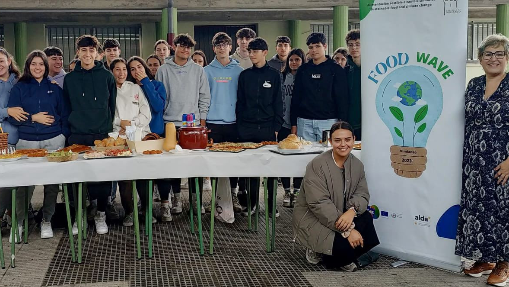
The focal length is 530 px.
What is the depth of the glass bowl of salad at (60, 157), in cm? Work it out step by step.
Endpoints: (46, 157), (77, 156)
True size ≈ 22.5 cm
Size in the image = √((77 − 46)² + (157 − 156)²) = 31 px
Depth = focal length × true size ÷ size in the image = 530 × 22.5 ÷ 31 = 384.7 cm
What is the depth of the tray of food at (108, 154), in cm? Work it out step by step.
Endpoints: (82, 155), (132, 152)
True size ≈ 36.9 cm
Size in the image = √((132 − 82)² + (155 − 152)²) = 50 px
Depth = focal length × true size ÷ size in the image = 530 × 36.9 ÷ 50 = 391.1 cm
